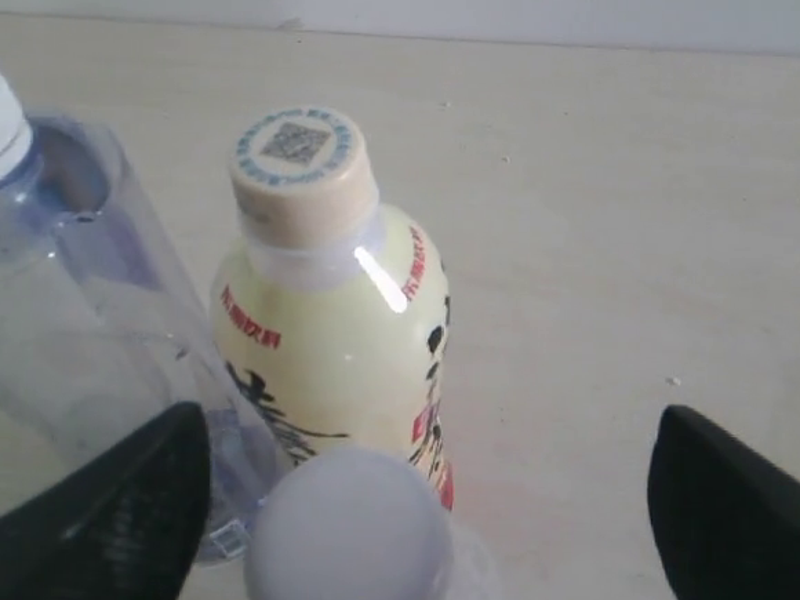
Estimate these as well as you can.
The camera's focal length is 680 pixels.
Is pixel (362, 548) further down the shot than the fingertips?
yes
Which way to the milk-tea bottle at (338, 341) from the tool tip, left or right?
left
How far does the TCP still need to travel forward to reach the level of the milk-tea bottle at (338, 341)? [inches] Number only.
1.7
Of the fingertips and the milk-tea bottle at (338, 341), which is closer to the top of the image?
the milk-tea bottle at (338, 341)
